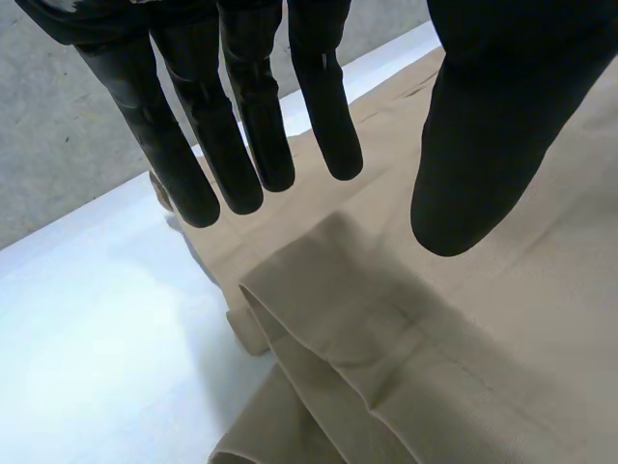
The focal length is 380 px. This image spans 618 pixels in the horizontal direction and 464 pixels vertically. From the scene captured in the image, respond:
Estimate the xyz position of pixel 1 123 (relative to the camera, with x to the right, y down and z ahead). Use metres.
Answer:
(-0.451, -0.164, 0.549)

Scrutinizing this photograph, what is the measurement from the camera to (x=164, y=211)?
0.452 m

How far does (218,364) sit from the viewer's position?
207 millimetres

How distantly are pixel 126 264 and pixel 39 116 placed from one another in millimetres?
376

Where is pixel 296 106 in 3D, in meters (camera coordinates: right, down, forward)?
(-0.023, -0.228, 0.672)

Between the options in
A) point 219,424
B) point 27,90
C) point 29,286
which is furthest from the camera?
point 27,90

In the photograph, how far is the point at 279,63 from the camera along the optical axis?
726mm

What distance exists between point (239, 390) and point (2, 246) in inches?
23.87

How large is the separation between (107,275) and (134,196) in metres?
0.229

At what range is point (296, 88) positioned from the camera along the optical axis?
755 millimetres

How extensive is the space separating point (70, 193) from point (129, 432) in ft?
1.812

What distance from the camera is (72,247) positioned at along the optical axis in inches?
18.14

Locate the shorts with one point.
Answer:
(435, 367)

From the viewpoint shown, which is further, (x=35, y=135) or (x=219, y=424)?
(x=35, y=135)

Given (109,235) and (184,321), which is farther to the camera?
(109,235)

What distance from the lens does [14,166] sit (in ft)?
1.878

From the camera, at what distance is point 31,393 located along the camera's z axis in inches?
9.58

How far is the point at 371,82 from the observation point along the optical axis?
0.614 meters
